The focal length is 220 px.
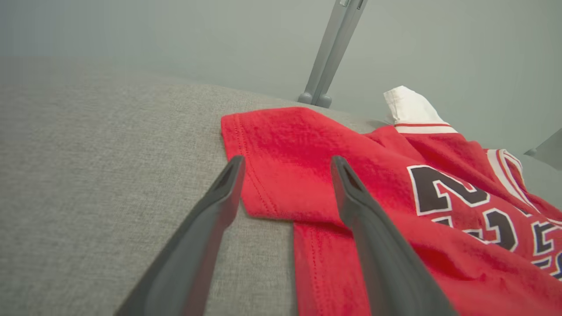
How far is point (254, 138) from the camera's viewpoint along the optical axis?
0.186m

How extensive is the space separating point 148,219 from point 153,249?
2.0 cm

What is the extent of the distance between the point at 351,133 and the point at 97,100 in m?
0.241

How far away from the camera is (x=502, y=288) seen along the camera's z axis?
0.454 feet

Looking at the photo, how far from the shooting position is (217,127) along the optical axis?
0.209 m

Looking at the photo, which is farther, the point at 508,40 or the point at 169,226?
the point at 508,40

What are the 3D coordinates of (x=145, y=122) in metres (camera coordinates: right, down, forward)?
(-0.122, -0.026, 0.191)

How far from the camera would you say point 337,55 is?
21.96 inches

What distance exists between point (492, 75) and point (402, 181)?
2.386 ft

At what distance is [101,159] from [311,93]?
1.795 feet

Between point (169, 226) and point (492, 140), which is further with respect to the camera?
point (492, 140)

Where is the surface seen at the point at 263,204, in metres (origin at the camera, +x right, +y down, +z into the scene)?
(-0.012, 0.036, 0.145)

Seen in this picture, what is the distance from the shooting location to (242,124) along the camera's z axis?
190 millimetres

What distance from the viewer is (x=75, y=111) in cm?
18.1

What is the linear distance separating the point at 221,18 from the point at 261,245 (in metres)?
0.512

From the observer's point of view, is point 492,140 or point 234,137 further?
point 492,140

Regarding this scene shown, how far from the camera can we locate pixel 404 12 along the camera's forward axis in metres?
0.494

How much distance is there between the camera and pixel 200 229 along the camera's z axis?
67 mm

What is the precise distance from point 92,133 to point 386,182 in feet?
0.795

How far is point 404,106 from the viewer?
10.73 inches

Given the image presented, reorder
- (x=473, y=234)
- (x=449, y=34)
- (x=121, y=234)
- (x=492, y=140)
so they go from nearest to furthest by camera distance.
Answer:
(x=121, y=234), (x=473, y=234), (x=449, y=34), (x=492, y=140)

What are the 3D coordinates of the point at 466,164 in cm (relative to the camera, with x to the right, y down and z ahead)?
(21.0, 1.6, 23.6)

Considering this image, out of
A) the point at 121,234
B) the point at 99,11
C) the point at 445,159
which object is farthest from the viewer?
the point at 99,11
